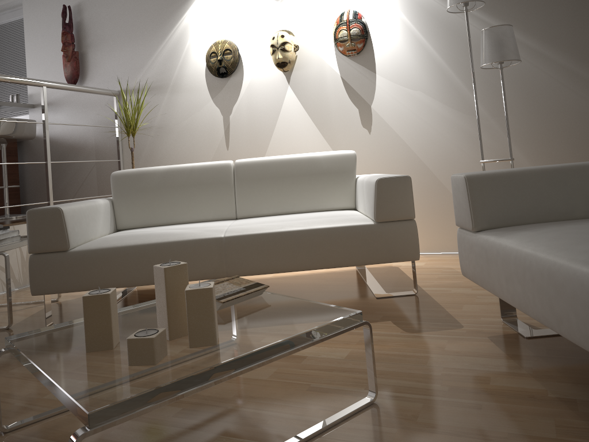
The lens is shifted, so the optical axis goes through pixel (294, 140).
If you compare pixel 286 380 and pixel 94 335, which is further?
pixel 286 380

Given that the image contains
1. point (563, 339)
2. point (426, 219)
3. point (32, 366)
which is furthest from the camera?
point (426, 219)

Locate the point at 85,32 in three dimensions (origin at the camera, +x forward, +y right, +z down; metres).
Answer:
(4.73, -1.96, -1.01)

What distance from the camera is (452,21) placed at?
3.36 meters

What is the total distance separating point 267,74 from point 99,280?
2.13 m

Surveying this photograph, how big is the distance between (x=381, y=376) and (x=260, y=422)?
413 mm

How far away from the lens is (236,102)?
159 inches

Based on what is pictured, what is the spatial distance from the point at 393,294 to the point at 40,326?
173 cm

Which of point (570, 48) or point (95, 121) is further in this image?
point (95, 121)

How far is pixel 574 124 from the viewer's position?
10.0 feet

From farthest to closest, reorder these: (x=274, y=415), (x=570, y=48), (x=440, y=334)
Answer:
(x=570, y=48), (x=440, y=334), (x=274, y=415)

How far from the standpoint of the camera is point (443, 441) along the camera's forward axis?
115cm

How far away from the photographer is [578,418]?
47.2 inches

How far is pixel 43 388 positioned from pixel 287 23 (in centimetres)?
289

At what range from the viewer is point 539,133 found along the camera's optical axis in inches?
123

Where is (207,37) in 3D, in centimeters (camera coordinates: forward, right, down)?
(416, -72, -85)

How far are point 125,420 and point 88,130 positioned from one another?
413 centimetres

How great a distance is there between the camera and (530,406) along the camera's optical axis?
1276 millimetres

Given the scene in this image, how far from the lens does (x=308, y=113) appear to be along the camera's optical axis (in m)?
3.78

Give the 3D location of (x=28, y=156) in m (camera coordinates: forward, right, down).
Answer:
(5.02, -2.65, 0.16)

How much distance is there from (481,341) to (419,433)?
2.13 feet

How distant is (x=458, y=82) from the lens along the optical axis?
10.9 ft
